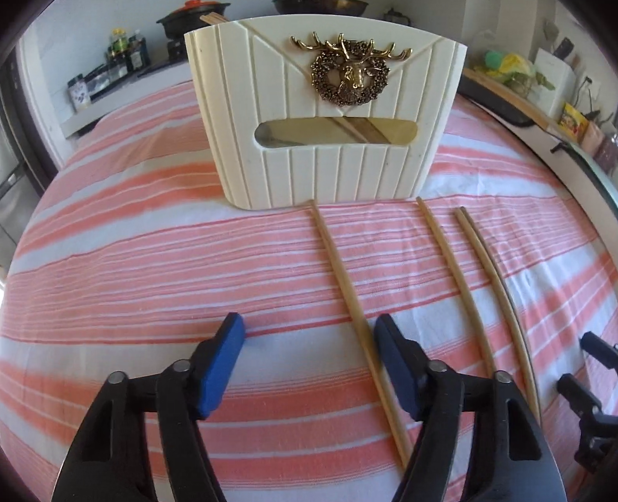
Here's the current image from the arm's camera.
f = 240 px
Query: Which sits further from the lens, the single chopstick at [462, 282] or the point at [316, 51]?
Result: The single chopstick at [462, 282].
